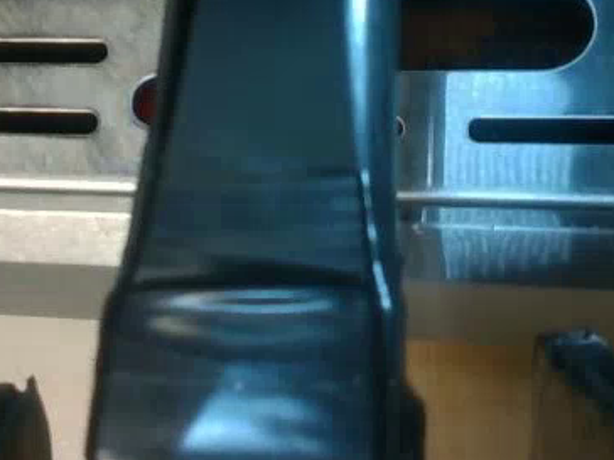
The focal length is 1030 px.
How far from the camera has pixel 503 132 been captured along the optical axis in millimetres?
193

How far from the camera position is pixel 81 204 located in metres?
0.201

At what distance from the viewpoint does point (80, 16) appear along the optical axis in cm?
21.1

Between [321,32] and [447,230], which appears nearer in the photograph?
[321,32]

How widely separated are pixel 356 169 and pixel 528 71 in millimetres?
118

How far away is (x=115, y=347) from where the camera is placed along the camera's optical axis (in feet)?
0.276

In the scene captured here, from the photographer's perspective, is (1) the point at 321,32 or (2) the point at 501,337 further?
(2) the point at 501,337

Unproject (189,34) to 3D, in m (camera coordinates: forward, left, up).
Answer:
(0.091, 0.010, 0.017)

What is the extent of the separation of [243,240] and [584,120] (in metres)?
0.121

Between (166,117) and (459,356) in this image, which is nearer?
(166,117)

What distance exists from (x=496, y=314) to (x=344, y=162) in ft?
0.403

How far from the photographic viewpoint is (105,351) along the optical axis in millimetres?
85

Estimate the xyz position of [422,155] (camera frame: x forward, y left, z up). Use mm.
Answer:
(192, -21, 14)

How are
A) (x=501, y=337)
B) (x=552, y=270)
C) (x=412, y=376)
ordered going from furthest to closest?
1. (x=412, y=376)
2. (x=501, y=337)
3. (x=552, y=270)

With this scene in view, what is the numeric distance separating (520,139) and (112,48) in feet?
0.273

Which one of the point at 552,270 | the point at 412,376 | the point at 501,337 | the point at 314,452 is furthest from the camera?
the point at 412,376

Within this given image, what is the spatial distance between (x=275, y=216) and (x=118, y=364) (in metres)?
0.018

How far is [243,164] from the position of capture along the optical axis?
0.285 ft

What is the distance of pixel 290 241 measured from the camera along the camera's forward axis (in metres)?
0.084

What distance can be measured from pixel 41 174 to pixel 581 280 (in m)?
0.105

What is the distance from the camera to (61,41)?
0.689ft

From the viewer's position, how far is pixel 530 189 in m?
0.188

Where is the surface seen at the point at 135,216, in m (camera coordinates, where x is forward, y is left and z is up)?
(0.088, 0.015, 0.001)
